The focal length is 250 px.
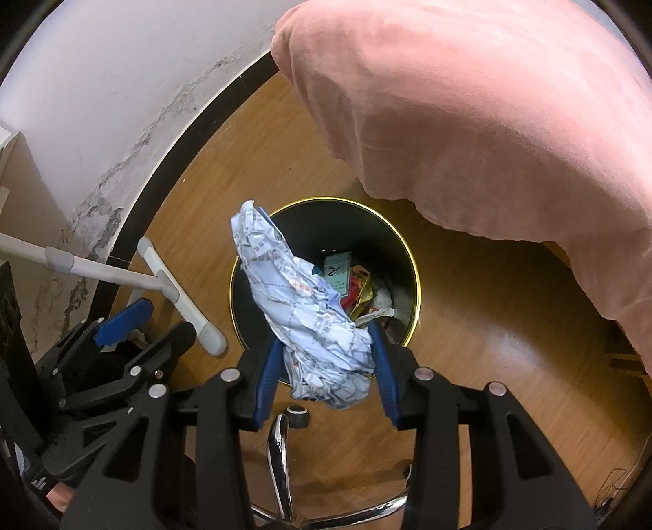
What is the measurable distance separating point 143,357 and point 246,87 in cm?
97.3

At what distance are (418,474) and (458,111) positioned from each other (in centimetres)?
22.8

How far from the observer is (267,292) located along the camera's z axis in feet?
0.35

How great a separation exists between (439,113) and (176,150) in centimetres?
83.8

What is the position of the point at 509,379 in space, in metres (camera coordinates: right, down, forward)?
(0.401, 0.245, 0.402)

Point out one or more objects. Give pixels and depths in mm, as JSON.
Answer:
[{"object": "green card pack", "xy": [338, 270], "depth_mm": 469}, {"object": "pink blanket", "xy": [489, 121], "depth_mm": 143}, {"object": "crumpled blue-and-white plastic bag", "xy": [310, 318], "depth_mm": 101}]

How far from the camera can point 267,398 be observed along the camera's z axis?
7.8 cm

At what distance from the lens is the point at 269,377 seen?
85 millimetres

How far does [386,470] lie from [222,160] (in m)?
0.99

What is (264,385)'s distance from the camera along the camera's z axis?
0.08 m

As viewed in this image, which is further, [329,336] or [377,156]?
[377,156]

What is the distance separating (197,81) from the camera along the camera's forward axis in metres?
0.57

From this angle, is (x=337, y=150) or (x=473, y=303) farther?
(x=473, y=303)

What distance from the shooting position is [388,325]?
446 mm

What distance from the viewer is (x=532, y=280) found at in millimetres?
426

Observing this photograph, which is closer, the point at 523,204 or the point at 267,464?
the point at 523,204

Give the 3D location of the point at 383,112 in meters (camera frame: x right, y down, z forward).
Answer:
(0.055, -0.152, 0.207)

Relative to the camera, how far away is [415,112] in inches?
7.24
